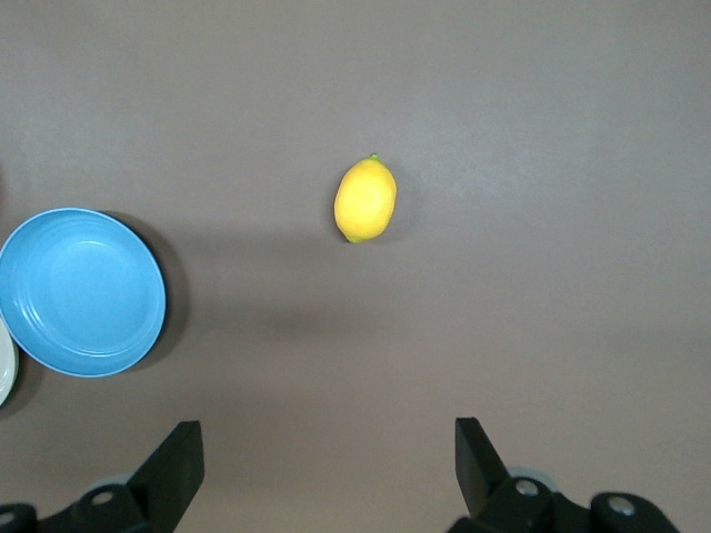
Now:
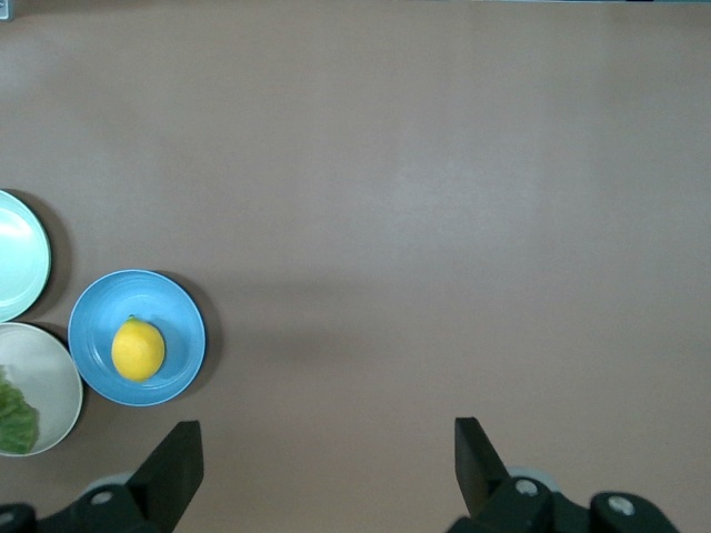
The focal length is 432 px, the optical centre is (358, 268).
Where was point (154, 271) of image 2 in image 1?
[103, 212]
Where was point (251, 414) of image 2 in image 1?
[224, 392]
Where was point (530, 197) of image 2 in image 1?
[589, 133]
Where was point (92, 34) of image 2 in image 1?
out of view
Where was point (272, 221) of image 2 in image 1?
[253, 153]
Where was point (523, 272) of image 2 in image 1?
[571, 232]
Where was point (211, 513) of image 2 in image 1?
hidden
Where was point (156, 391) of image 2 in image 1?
[107, 359]
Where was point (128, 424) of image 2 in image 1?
[76, 397]
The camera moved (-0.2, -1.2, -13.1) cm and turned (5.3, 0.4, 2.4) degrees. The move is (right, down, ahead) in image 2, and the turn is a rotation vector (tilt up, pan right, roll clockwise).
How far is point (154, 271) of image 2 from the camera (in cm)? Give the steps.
Same point in image 1: (103, 212)
Lens distortion: small
Corrected for the turn = (103, 212) rotated by (-5.3, -0.4, -2.4) degrees = (99, 263)
Shift in x = 99 - 154 = -55 px
Pixels from centre = 99 - 358 = -259 px
Depth = (focal length * move right - pixels from centre * move ahead) / shift = (432 * (-0.2) - (-259) * (-13.1)) / (-55) = (-86.4 - 3392.9) / (-55) = -3479.3 / (-55) = 63.3 cm
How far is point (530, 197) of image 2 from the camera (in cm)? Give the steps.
Same point in image 1: (589, 133)
Lens distortion: small
Corrected for the turn = (589, 133) rotated by (-5.3, -0.4, -2.4) degrees = (575, 167)
Shift in x = 575 - 530 = 45 px
Pixels from centre = 575 - 358 = 217 px
Depth = (focal length * move right - pixels from centre * move ahead) / shift = (432 * (-0.2) - 217 * (-13.1)) / 45 = (-86.4 - (-2842.7)) / 45 = 2756.3 / 45 = 61.3 cm
